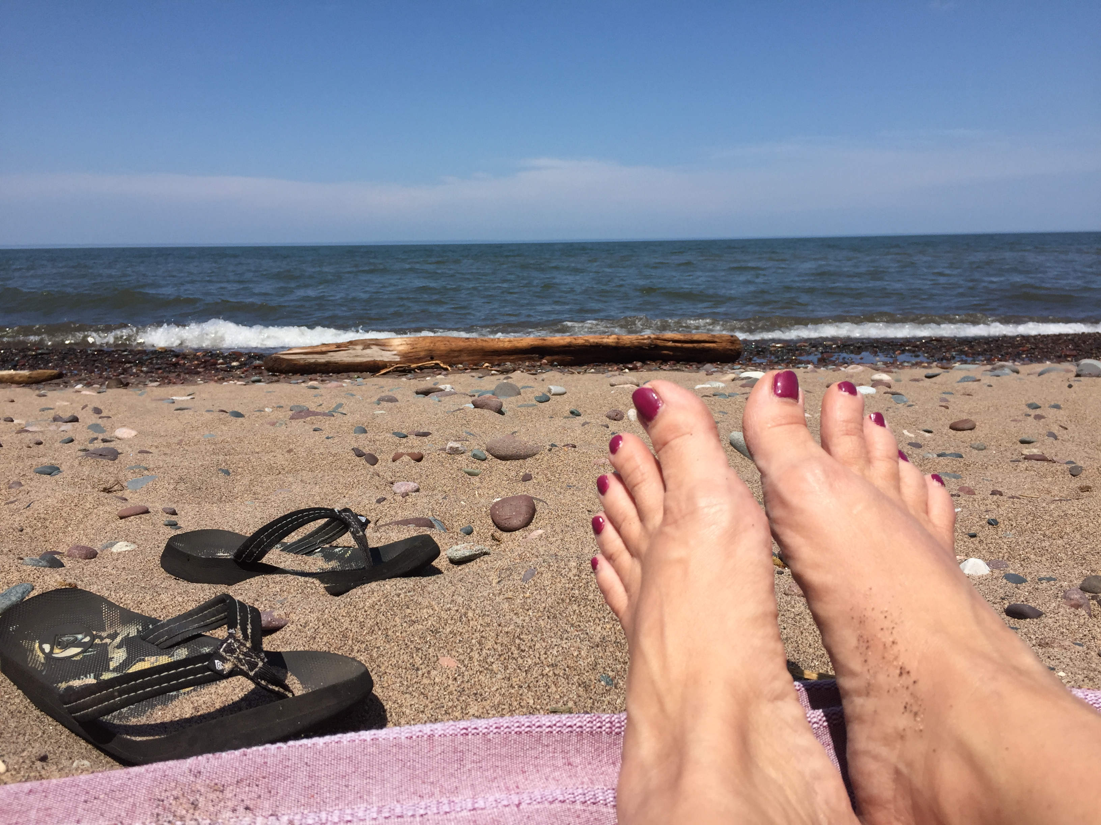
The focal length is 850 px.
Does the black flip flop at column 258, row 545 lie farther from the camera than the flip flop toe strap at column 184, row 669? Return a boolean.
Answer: true
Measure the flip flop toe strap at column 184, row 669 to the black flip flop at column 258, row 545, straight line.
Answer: approximately 20.9 cm
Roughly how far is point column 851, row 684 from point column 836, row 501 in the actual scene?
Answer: approximately 12.2 cm
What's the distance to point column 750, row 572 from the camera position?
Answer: approximately 54.9 cm
